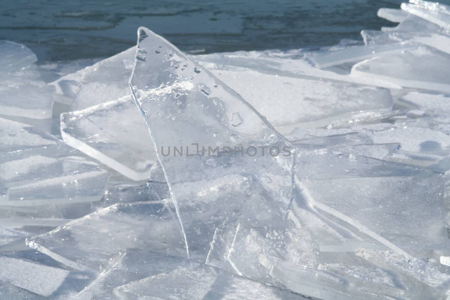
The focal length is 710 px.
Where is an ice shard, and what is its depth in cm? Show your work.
Pixel: (215, 132)
Opposite edges: (139, 29), (261, 225)
Size in pixels = √((261 - 139)² + (225 - 29)²) = 231 px
Actual size ≈ 45.0 cm
Distance from the camera = focal length × actual size / size in pixels = 710 × 45.0 / 231 = 138.3 cm
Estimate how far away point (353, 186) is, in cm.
148.9
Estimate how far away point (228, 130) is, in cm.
139.0
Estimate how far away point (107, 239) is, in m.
1.385
